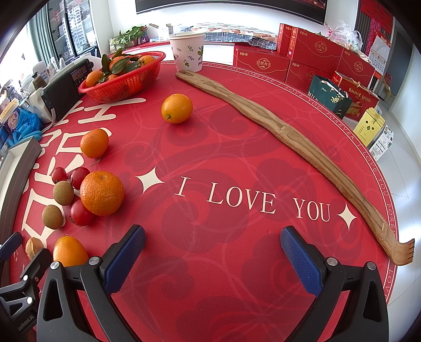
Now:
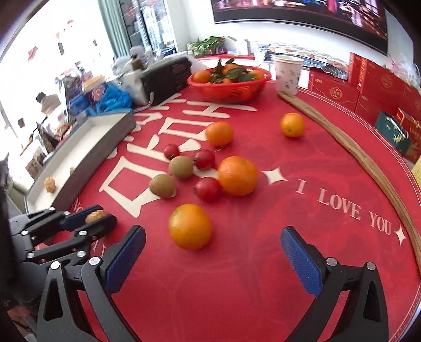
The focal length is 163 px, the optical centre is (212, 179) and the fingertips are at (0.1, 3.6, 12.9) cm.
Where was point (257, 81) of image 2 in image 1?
[142, 68]
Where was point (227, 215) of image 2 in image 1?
[104, 238]
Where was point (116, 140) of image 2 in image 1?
[26, 171]
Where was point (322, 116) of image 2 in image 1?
[225, 89]
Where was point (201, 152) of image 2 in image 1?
[75, 172]
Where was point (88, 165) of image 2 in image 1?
[9, 204]
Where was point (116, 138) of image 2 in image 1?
[26, 169]
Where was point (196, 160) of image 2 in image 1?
[71, 181]
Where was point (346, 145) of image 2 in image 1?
[254, 117]
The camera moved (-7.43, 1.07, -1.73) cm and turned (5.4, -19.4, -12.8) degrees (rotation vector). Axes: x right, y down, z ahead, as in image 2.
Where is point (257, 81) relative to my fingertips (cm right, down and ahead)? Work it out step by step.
In image 1: (142, 68)
Lens distortion: too large to triangulate
Estimated depth: about 22.6 cm
Right of the camera: about 7.5 cm
Down from the camera: about -16.4 cm
From the fingertips = (right, down, depth) - fingertips = (7.5, -16.4, 22.6) - (0.1, 3.6, 12.9) = (7.4, -20.0, 9.7) cm
Between the fingers? no
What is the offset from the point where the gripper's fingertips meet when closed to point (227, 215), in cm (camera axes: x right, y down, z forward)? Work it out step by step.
In image 1: (104, 238)
Lens distortion: too large to triangulate
Estimated depth: about 14.7 cm
Right of the camera = (x - centre x) * depth / focal length = (227 - 212) * 14.7 / 163 = 1.4 cm
Down from the camera = (y - centre y) * depth / focal length = (215 - 179) * 14.7 / 163 = 3.2 cm
From the fingertips = (right, down, depth) - fingertips = (1.4, 3.2, 14.7) - (0.1, 3.6, 12.9) = (1.3, -0.4, 1.8) cm
Between the fingers? no
